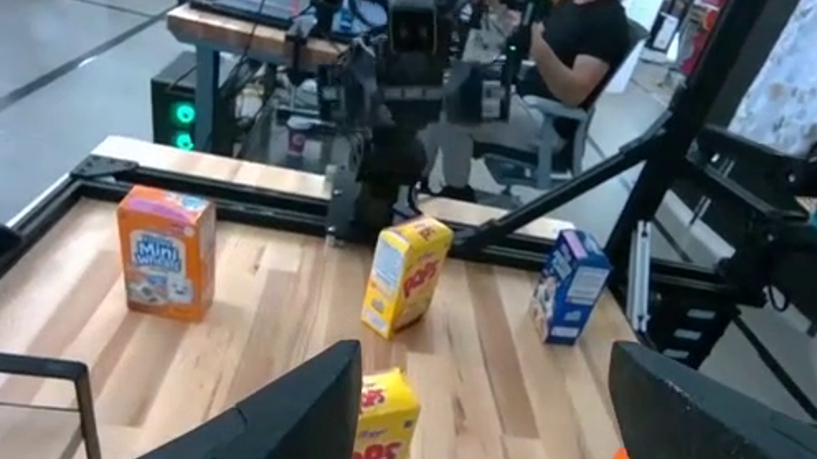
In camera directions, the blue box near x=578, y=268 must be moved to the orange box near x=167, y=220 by 396 mm to the left, 41 mm up and 124 mm back.
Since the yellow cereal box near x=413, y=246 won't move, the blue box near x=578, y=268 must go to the left in the image to meet it.
